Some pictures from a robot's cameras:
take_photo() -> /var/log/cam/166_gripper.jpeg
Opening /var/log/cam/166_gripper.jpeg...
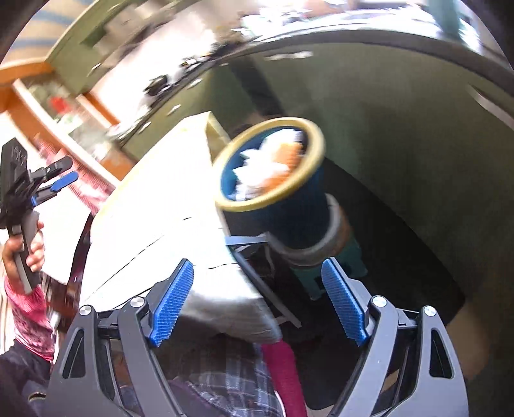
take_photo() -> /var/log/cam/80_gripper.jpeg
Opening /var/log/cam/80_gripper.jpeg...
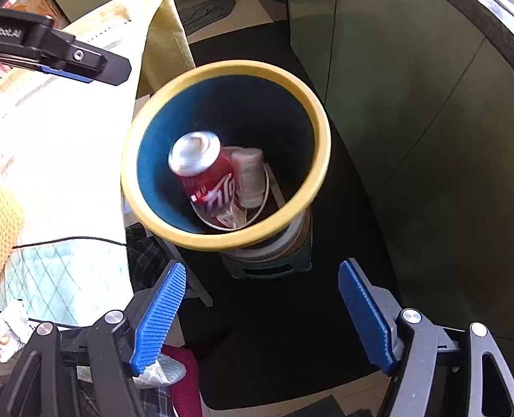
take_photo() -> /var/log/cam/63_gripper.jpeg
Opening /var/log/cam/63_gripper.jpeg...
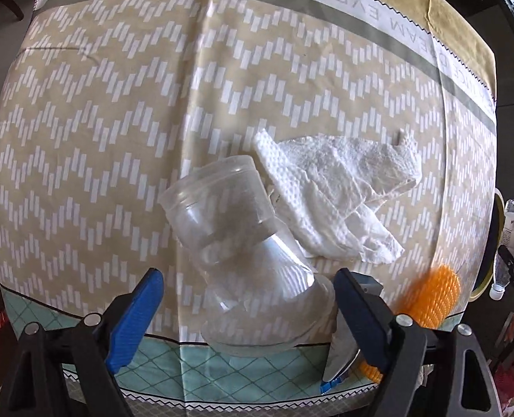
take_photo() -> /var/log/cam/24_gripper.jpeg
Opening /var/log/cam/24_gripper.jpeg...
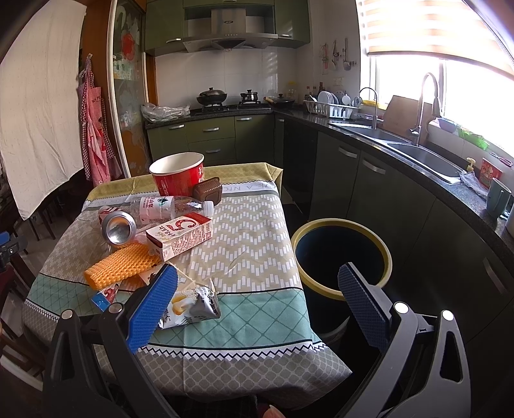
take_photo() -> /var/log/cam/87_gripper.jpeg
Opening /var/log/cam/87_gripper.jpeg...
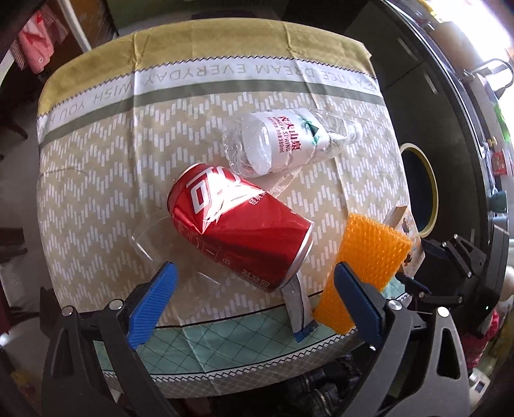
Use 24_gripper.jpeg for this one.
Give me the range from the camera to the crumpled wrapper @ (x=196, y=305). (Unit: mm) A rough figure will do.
215 mm.
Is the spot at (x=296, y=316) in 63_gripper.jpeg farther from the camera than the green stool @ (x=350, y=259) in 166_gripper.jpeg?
Nope.
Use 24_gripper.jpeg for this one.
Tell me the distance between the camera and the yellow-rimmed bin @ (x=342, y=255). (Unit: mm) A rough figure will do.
487 mm.
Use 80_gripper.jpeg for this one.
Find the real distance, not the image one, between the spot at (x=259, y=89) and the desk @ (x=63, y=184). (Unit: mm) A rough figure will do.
258 mm.
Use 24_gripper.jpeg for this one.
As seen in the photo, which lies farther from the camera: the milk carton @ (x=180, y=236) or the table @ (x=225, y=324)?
The milk carton.
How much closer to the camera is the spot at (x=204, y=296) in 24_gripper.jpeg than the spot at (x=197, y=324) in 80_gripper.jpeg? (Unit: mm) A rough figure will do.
616 mm.
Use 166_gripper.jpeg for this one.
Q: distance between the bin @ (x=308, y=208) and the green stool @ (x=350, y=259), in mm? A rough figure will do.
336 mm.
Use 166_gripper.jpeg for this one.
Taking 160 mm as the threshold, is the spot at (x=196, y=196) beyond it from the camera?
Yep.
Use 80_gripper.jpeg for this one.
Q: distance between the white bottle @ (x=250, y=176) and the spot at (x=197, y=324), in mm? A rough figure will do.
687 mm.
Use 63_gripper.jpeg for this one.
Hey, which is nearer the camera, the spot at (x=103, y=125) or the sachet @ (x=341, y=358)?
The spot at (x=103, y=125).
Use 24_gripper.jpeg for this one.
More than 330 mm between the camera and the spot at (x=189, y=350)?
Nope.
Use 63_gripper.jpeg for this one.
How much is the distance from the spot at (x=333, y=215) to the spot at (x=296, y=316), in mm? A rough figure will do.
66 mm.
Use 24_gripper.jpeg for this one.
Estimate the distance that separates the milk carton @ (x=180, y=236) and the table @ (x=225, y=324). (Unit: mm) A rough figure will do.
152 mm.
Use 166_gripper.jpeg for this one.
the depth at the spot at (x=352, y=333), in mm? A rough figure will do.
65 mm.
